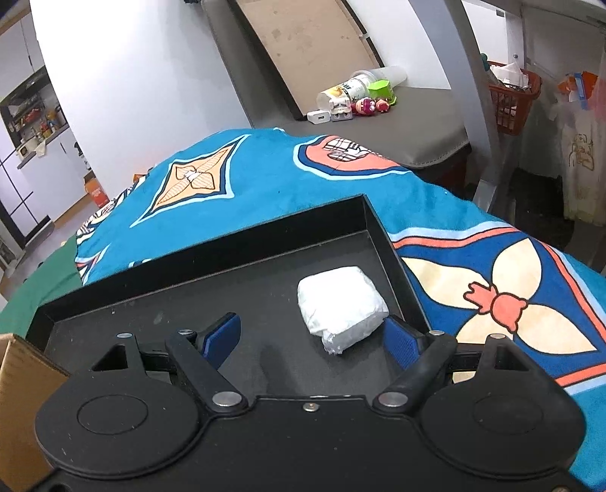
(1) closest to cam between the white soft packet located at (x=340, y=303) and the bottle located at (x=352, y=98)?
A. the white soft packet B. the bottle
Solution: A. the white soft packet
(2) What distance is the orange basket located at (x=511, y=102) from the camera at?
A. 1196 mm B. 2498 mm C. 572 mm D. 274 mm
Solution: D. 274 mm
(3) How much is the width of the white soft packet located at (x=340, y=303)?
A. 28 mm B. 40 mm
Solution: B. 40 mm
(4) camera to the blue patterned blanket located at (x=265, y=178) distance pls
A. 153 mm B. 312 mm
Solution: B. 312 mm
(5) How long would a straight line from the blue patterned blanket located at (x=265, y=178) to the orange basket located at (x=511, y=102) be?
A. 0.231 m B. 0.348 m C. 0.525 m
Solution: B. 0.348 m
